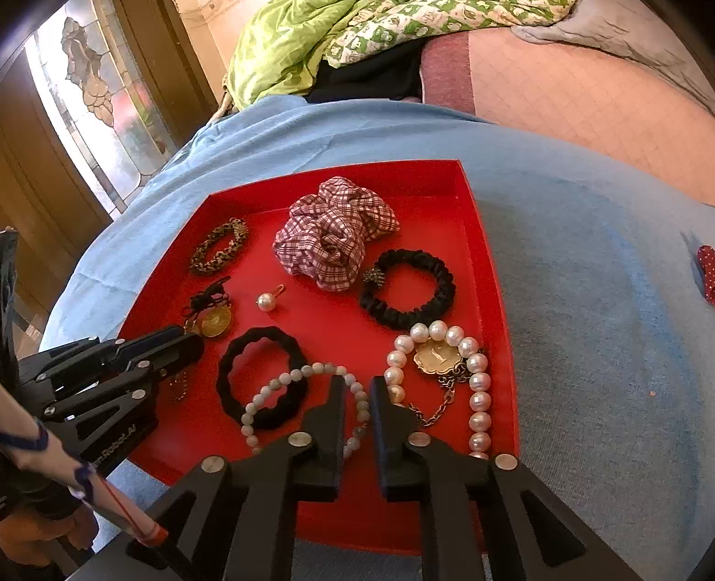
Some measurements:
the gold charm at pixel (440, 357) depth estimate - 13.0 cm
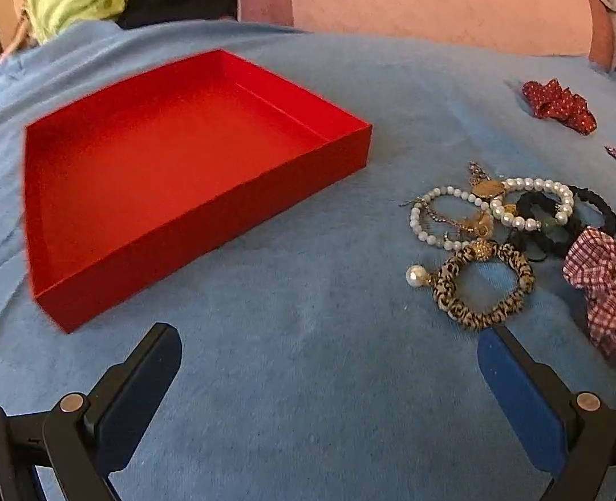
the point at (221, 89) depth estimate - 35.8 cm
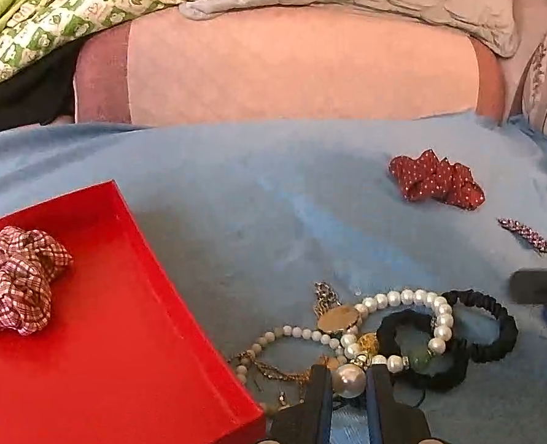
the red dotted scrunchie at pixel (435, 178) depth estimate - 33.8 cm
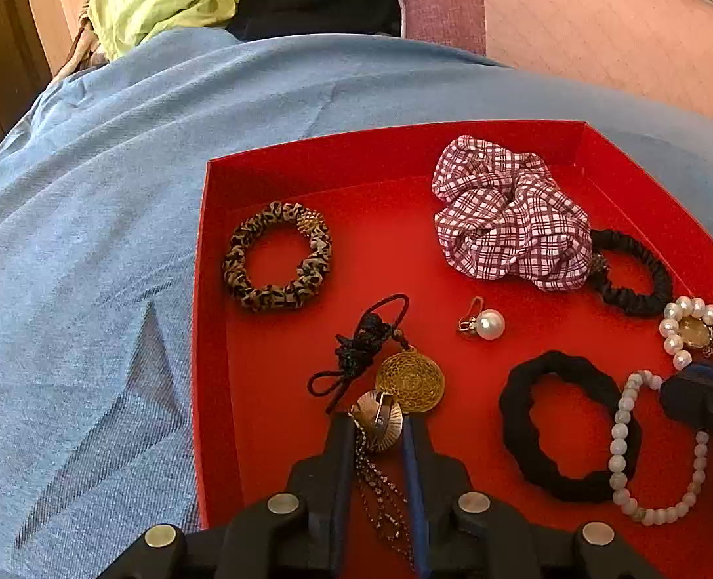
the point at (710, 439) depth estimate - 11.1 cm
